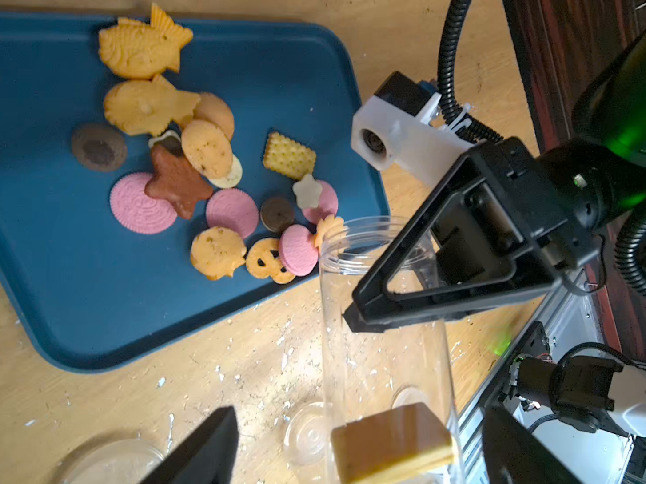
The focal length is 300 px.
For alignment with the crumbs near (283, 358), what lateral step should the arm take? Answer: Left 7.1 centimeters.
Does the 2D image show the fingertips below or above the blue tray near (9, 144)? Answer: Below.
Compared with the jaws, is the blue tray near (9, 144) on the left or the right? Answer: Left.
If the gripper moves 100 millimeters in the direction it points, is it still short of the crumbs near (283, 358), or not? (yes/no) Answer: Yes.
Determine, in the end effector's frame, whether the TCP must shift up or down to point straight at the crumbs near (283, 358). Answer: Down.
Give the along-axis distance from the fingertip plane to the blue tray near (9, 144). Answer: 13.8 centimeters.
